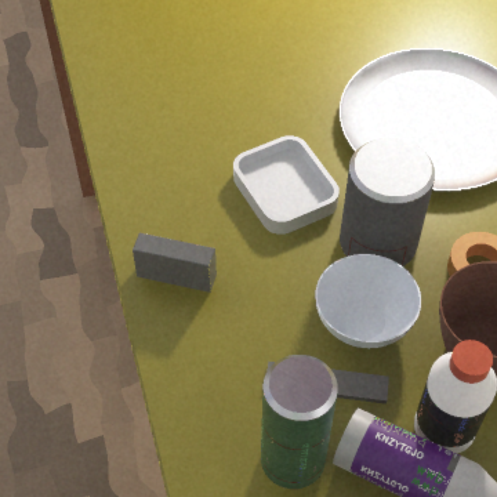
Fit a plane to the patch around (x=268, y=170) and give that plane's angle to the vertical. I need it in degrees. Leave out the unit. 90
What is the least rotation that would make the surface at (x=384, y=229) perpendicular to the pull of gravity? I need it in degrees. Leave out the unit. 90
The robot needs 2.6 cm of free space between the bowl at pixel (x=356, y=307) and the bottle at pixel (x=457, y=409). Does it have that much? Yes.
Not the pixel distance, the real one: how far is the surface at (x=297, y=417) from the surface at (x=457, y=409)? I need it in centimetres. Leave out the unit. 13.8
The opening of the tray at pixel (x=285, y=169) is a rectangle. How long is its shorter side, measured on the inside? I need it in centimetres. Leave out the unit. 7.0
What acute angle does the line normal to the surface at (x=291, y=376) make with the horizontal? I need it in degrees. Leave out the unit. 90
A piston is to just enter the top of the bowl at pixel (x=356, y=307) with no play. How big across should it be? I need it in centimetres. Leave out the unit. 8.8
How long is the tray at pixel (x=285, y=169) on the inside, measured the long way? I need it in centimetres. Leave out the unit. 8.6
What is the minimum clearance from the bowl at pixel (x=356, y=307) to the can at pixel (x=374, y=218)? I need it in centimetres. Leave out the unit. 0.9
